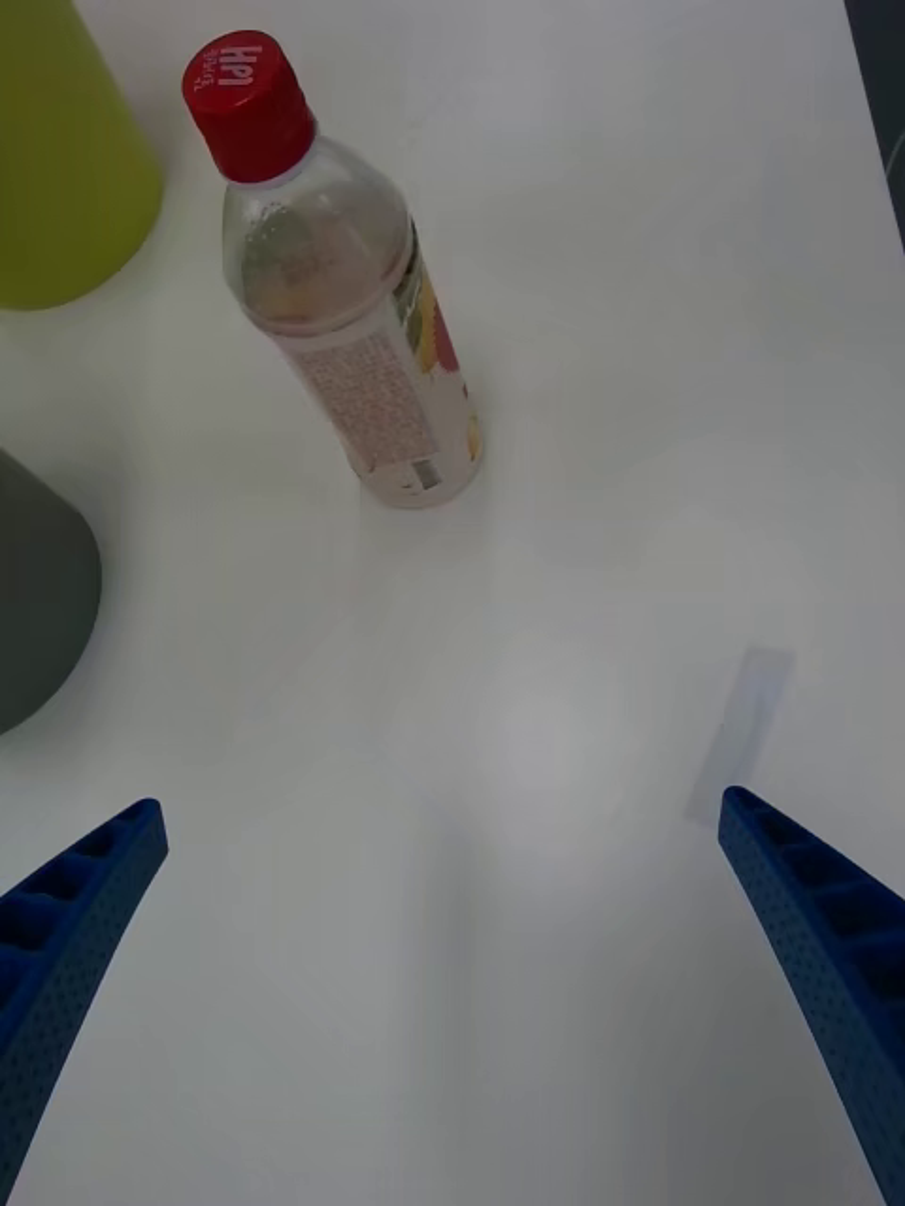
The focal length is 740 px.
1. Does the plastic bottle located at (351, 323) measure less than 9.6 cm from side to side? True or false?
true
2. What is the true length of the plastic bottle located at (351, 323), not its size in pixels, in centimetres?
19.9 cm
